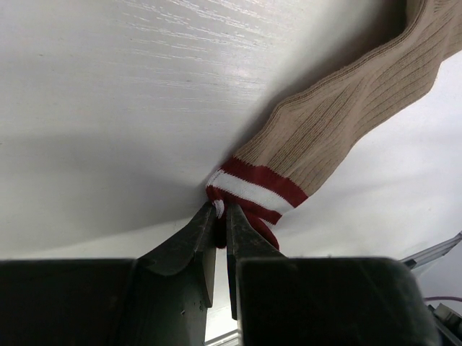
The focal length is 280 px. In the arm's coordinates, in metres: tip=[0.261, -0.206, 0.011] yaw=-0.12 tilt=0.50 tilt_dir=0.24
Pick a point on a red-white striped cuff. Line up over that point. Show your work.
Red-white striped cuff: at (265, 194)
Going straight down, the gripper lands at: (219, 204)
Offset right in the picture: about 0.029 m
Offset up in the picture: about -0.005 m (measured in the arm's xy plane; from this camera angle, the point appears above the landing spot)
Picture right, in the arm's axes = (cos(yaw), sin(yaw)) = (cos(-0.12), sin(-0.12)) = (0.993, -0.120)
Picture up, in the arm's axes = (-sin(yaw), cos(yaw)) = (0.120, 0.993)
Move = offset right * picture right + offset up * picture up = 0.029 * (0.993, -0.120) + (-0.005) * (0.120, 0.993) = (0.028, -0.008) m
Target = tip + move = (0.261, -0.206) + (0.028, -0.008) = (0.289, -0.214) m
Length of the move = sqrt(0.028^2 + (-0.008)^2) = 0.029 m
Lined up to begin with (within 0.02 m)? 0.029 >= 0.02, so no
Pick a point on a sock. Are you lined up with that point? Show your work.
Sock: at (312, 130)
Going straight down, the gripper lands at: (219, 204)
Offset right in the picture: about 0.052 m
Offset up in the picture: about 0.033 m
Picture right, in the arm's axes = (cos(yaw), sin(yaw)) = (cos(-0.12), sin(-0.12)) = (0.993, -0.120)
Picture up, in the arm's axes = (-sin(yaw), cos(yaw)) = (0.120, 0.993)
Move = offset right * picture right + offset up * picture up = 0.052 * (0.993, -0.120) + 0.033 * (0.120, 0.993) = (0.056, 0.027) m
Target = tip + move = (0.261, -0.206) + (0.056, 0.027) = (0.317, -0.179) m
Length of the move = sqrt(0.056^2 + 0.027^2) = 0.062 m
Lined up (within 0.02 m)? 0.062 >= 0.02, so no
